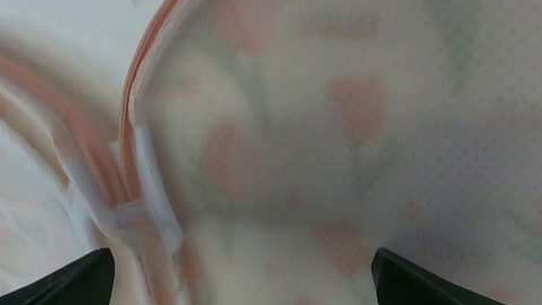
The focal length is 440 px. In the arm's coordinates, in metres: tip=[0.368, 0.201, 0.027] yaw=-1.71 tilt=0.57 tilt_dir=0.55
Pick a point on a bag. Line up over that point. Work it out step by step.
Bag: at (359, 82)
Spot straight below the gripper: (255, 223)
Gap right in the picture ≈ 0.031 m
Gap up in the picture ≈ 0.054 m
Picture right, in the arm's axes = (cos(yaw), sin(yaw)) = (cos(-1.71), sin(-1.71)) = (-0.139, -0.990)
Picture up, in the arm's axes = (-sin(yaw), cos(yaw)) = (0.990, -0.139)
Move = gap right * picture right + gap up * picture up = 0.031 * (-0.139, -0.990) + 0.054 * (0.990, -0.139) = (0.049, -0.038) m
Target = tip + move = (0.368, 0.201) + (0.049, -0.038) = (0.417, 0.163) m
Distance to move = sqrt(0.049^2 + (-0.038)^2) = 0.062 m
Already lined up (within 0.02 m)? 0.062 >= 0.02, so no
